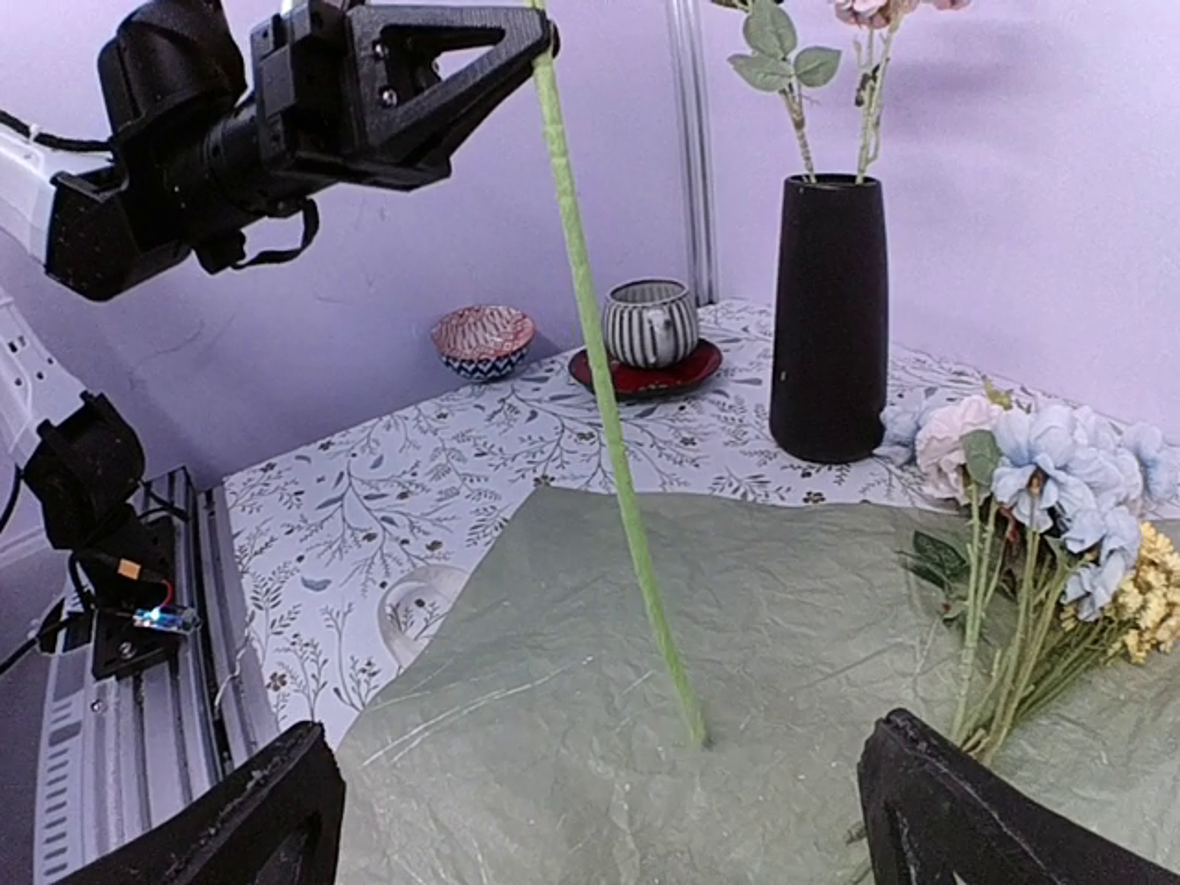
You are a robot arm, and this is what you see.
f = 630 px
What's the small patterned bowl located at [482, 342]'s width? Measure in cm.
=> About 10.6 centimetres, judging by the image.
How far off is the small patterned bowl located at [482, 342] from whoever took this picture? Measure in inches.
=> Its depth is about 26.5 inches.
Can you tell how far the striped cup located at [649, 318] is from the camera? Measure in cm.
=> 59.4 centimetres, roughly.
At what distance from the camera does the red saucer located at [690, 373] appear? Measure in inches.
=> 24.3 inches, roughly.
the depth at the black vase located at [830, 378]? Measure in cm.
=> Its depth is about 43.1 centimetres.
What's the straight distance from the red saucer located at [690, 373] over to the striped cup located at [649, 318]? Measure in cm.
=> My estimate is 7.0 centimetres.
